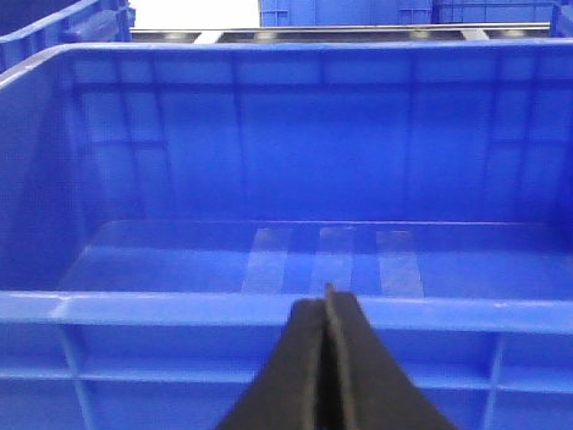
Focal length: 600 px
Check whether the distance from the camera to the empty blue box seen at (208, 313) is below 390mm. yes
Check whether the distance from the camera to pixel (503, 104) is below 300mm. no
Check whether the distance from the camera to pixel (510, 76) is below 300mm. no
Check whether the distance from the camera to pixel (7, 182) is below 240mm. no
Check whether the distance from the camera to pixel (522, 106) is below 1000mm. yes
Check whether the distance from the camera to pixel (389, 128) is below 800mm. yes
